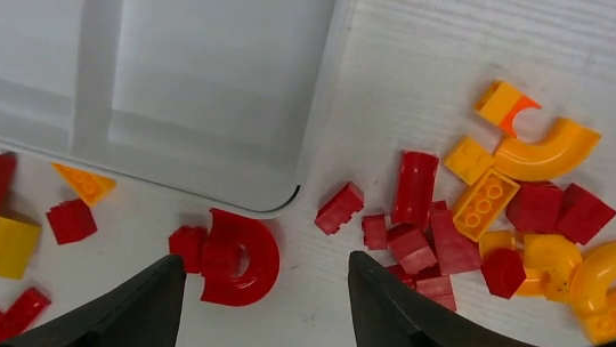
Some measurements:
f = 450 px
From the end effector fingertips to the small red lego near (337, 212) it is 2.9 in.
From the hand's current position, the white tray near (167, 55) is to the left.
To be level with the white tray, the gripper must still advance 4.3 in.
